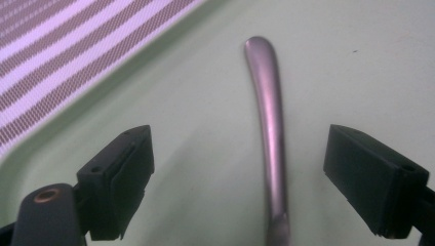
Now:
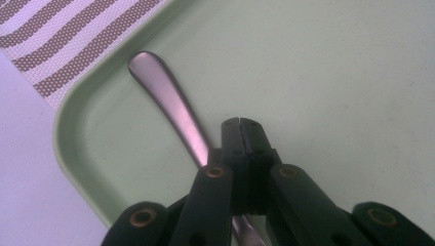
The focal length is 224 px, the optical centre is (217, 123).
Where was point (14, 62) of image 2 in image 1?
out of view
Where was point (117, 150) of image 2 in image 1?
hidden
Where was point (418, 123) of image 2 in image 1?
hidden
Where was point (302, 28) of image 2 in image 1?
[245, 91]
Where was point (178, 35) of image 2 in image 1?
[127, 94]
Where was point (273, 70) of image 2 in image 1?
[215, 132]
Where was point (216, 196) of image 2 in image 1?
on the gripper
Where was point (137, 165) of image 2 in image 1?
hidden
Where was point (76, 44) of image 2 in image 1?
[30, 98]
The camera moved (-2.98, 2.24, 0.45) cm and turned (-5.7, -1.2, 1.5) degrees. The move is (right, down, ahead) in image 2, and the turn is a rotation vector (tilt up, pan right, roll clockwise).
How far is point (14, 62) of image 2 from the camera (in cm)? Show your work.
Match in image 1: out of view, so can't triangulate
Depth ~ 13.7 cm
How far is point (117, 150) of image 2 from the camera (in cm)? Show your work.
Match in image 1: hidden, so can't triangulate
Depth ~ 11.9 cm
